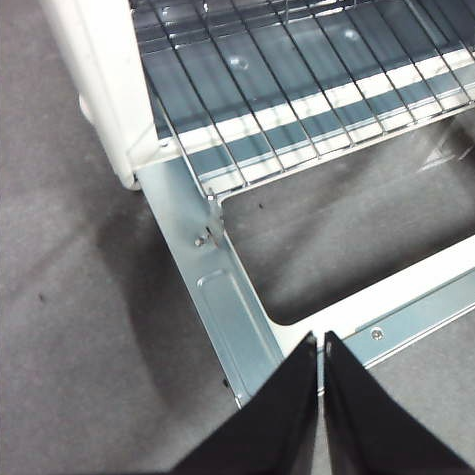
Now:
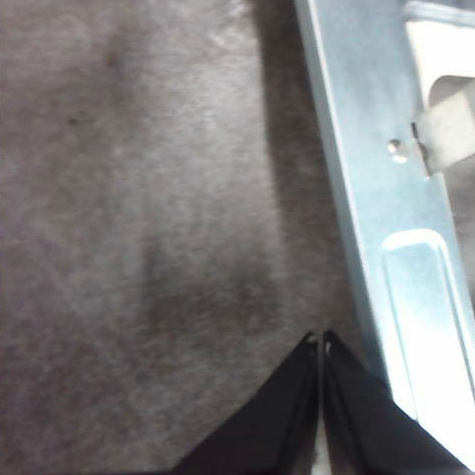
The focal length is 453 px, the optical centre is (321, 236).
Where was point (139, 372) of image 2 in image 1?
[142, 365]
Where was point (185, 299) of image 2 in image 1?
[156, 331]
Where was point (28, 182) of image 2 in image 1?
[83, 303]
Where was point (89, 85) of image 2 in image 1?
[98, 258]
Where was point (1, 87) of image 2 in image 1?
[66, 272]
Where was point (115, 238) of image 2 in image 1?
[121, 314]
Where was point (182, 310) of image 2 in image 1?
[155, 336]
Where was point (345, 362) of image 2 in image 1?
on the gripper
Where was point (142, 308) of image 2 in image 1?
[138, 339]
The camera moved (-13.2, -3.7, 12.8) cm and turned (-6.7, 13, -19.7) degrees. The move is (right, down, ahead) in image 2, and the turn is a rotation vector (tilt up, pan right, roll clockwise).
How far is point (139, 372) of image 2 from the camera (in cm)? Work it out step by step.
Match in image 1: (142, 365)
Lens distortion: small
With the camera's turn undone = (142, 365) rotated by (6.7, -13, 19.7) degrees = (-14, 230)
Parallax in x = -14 − 139 = -153 px
Pixels from centre = -14 − 321 = -335 px
Depth = (focal length × move right − pixels from centre × move ahead) ÷ parallax = (453 × (-13.2) − (-335) × 12.8) ÷ (-153) = (-5979.6 − (-4288)) ÷ (-153) = -1691.6 ÷ (-153) = 11.1 cm
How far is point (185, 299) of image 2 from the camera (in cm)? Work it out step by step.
Match in image 1: (156, 331)
Lens distortion: small
With the camera's turn undone = (156, 331) rotated by (6.7, -13, 19.7) degrees = (14, 199)
Parallax in x = 14 − 185 = -171 px
Pixels from centre = 14 − 321 = -307 px
Depth = (focal length × move right − pixels from centre × move ahead) ÷ parallax = (453 × (-13.2) − (-307) × 12.8) ÷ (-171) = (-5979.6 − (-3929.6)) ÷ (-171) = -2050 ÷ (-171) = 12.0 cm
